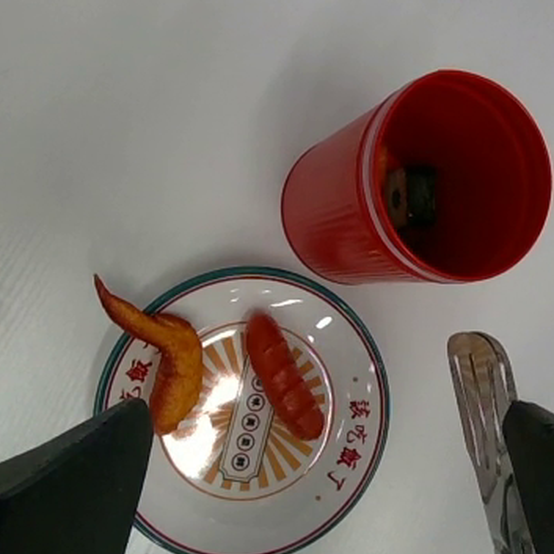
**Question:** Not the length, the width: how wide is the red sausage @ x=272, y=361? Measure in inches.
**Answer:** 1.0 inches

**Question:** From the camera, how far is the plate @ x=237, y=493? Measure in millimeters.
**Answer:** 425 millimeters

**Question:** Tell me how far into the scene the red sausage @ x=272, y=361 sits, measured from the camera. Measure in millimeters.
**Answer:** 405 millimeters

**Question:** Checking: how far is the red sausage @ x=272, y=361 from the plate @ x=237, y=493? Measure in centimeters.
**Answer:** 9.8 centimeters

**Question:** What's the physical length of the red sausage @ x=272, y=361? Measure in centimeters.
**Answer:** 9.4 centimeters

